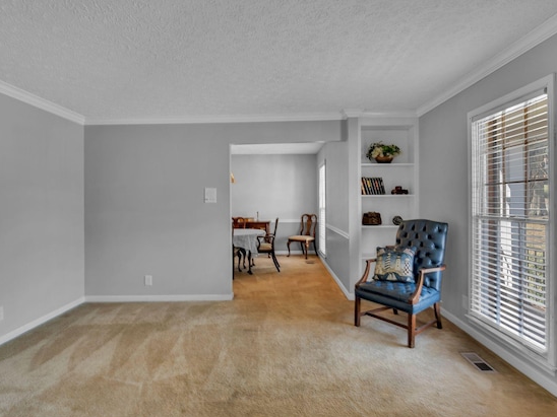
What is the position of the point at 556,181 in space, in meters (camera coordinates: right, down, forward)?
(1.90, -0.19, 2.00)

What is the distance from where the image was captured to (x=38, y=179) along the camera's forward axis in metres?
3.33

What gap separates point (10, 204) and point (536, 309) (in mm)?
4718

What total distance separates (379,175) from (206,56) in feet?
9.09

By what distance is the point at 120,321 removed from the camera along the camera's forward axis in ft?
11.3

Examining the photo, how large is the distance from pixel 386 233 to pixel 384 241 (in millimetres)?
120

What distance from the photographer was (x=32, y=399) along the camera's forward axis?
82.7 inches

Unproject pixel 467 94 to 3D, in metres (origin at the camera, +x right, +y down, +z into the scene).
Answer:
(1.89, -1.14, 2.95)

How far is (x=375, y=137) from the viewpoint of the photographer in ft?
13.8

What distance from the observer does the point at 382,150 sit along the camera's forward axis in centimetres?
395

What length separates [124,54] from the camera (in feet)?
7.76

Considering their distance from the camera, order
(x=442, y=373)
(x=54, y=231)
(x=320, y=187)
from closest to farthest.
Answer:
(x=442, y=373), (x=54, y=231), (x=320, y=187)

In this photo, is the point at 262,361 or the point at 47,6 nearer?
the point at 47,6

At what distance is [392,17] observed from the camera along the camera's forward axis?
1.92 m

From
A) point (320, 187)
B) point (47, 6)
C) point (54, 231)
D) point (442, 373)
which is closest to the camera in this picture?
point (47, 6)

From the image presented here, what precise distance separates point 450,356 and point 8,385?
354 centimetres

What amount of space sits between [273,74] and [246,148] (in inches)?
163

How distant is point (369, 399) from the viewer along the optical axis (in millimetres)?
2044

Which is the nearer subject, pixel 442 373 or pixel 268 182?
pixel 442 373

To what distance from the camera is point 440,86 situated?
10.2 ft

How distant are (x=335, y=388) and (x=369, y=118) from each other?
126 inches

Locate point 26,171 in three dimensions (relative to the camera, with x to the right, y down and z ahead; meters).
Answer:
(-2.67, -0.39, 3.20)

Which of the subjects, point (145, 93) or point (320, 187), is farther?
point (320, 187)
